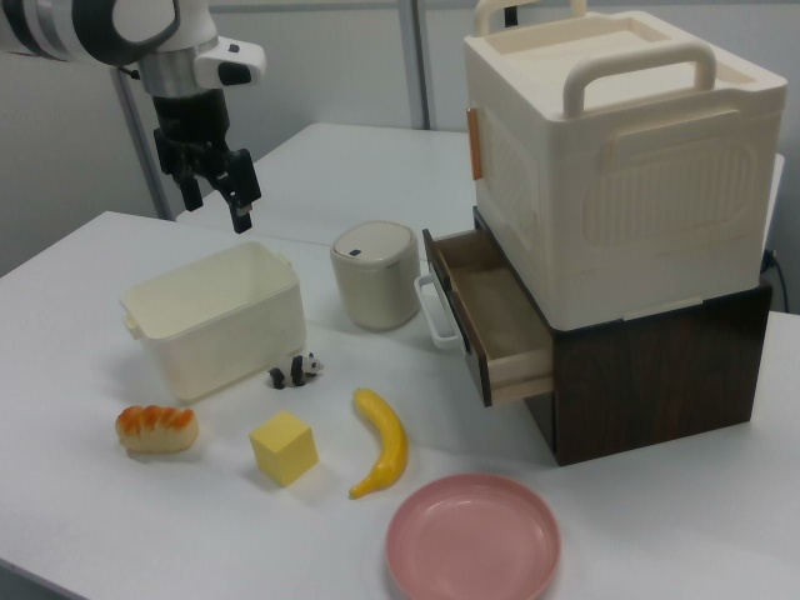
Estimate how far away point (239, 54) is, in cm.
78.6
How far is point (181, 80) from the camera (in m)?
0.772
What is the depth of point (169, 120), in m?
0.807
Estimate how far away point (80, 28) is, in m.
0.653
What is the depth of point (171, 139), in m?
0.822
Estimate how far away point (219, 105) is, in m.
0.818
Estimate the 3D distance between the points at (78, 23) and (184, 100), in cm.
17.0
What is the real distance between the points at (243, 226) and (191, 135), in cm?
11.9
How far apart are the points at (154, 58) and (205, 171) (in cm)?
13.7
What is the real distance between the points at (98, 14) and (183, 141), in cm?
18.4
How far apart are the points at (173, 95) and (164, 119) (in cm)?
3.0
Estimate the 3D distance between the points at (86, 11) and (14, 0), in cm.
8.3
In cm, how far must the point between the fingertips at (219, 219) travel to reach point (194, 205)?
4.4
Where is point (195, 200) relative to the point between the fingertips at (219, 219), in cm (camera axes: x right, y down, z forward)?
-3.4, -2.5, 1.8
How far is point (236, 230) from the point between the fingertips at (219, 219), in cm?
4.8
